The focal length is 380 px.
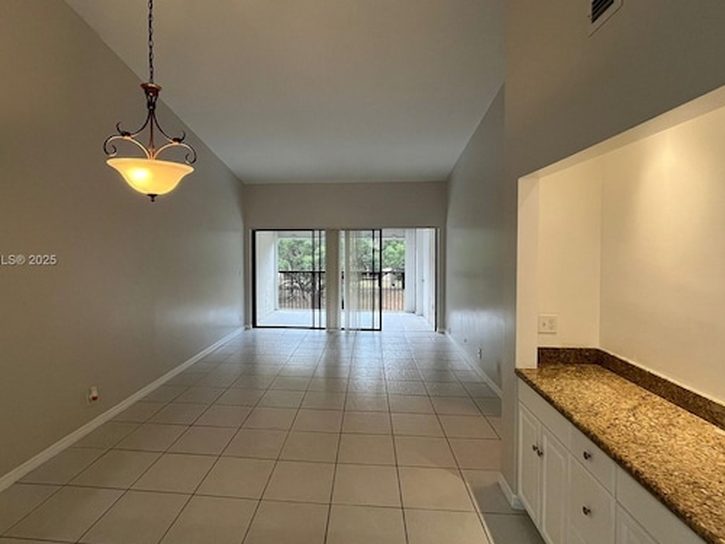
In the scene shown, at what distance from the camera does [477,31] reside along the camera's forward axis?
2.96 meters

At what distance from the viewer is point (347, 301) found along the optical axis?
7.59 m

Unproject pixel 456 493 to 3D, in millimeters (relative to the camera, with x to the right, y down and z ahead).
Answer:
(563, 1368, 2450)

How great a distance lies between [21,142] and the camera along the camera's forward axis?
7.63 feet

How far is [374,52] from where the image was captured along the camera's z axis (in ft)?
10.5

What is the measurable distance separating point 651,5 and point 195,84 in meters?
3.73

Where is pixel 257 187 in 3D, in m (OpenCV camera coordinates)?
(-2.13, -1.69, 7.42)

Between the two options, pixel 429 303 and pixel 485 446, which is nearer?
pixel 485 446

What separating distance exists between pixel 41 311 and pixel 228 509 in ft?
6.16

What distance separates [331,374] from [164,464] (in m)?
2.32

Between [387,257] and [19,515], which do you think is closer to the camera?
[19,515]

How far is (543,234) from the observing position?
7.62 feet

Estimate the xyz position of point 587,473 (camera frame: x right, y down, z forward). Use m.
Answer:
(0.86, 0.77, 1.56)

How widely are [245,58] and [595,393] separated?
3519mm

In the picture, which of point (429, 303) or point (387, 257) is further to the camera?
point (387, 257)

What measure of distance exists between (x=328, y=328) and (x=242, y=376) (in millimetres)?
3084

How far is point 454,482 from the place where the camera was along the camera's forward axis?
8.45ft

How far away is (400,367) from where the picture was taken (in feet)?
16.8

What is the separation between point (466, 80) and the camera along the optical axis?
3650 mm

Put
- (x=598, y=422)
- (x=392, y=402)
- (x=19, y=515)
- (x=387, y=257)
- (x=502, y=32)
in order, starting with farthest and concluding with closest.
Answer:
(x=387, y=257)
(x=392, y=402)
(x=502, y=32)
(x=19, y=515)
(x=598, y=422)

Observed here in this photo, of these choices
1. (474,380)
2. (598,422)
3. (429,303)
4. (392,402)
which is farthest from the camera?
(429,303)

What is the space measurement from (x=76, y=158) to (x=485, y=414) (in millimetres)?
4131

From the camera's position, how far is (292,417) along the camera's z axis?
347 cm
